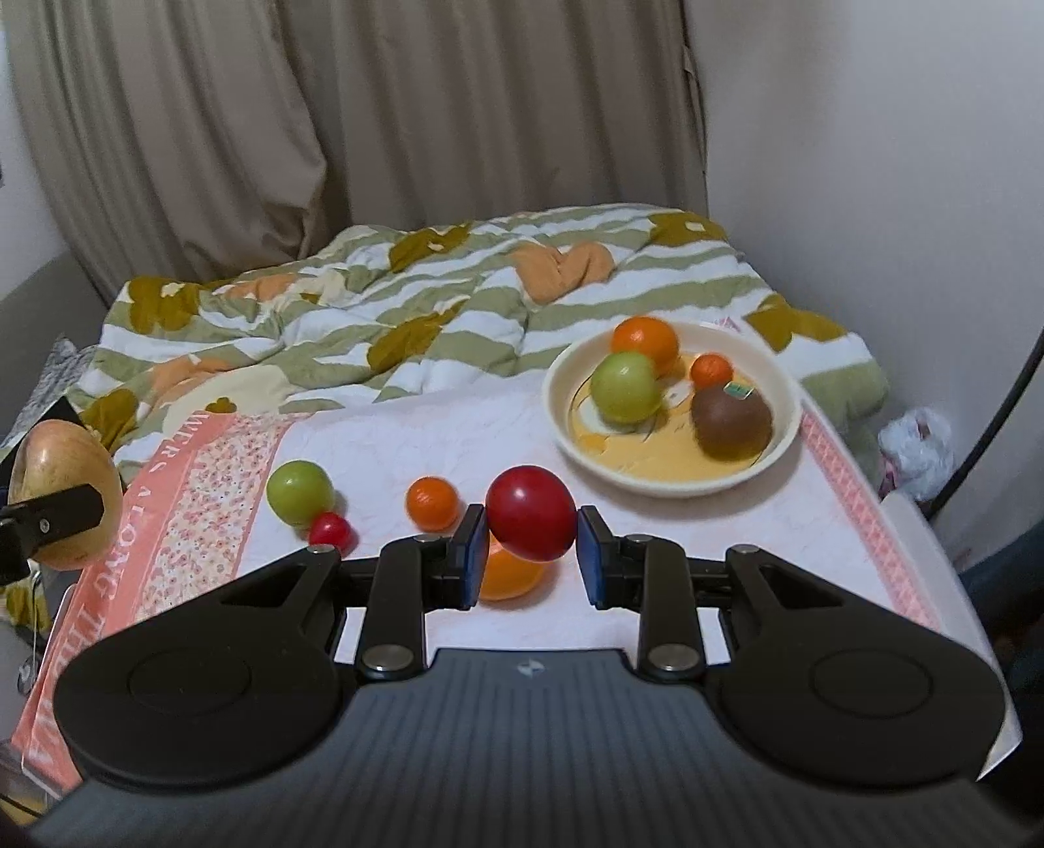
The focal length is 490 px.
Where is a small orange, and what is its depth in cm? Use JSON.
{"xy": [430, 502], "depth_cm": 31.4}
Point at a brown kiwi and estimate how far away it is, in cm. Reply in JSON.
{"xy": [731, 417], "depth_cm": 31.7}
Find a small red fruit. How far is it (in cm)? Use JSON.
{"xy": [332, 530], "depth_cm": 31.2}
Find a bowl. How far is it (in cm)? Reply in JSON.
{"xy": [675, 486], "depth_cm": 28.6}
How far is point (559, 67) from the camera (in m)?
1.155
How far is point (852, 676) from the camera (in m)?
0.045
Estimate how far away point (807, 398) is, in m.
0.356
